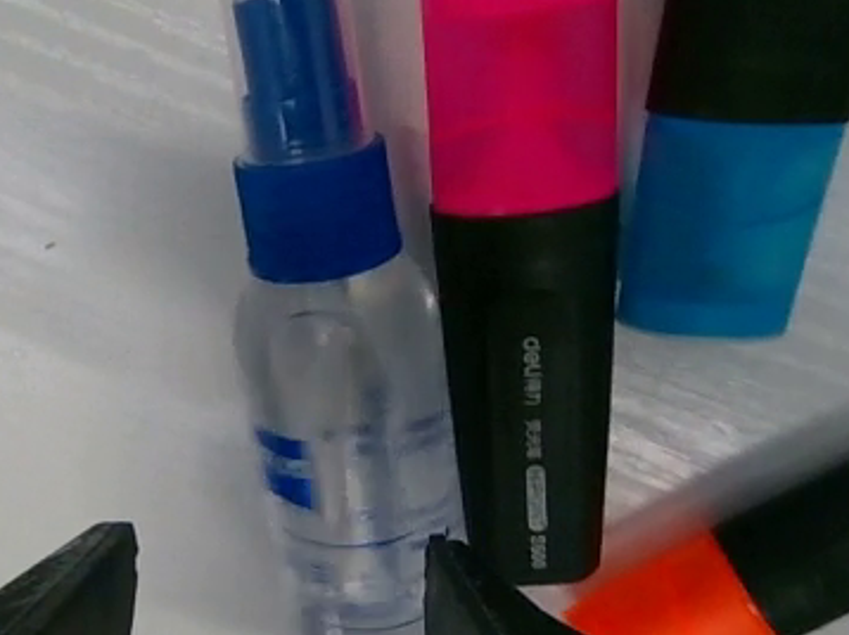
### The pink-capped marker at pixel 518,27 from the blue cap at pixel 729,197, distance?
a: 4 cm
b: 7 cm
a

### In this image, is the blue cap at pixel 729,197 narrower than 1 cm?
a: Yes
b: No
b

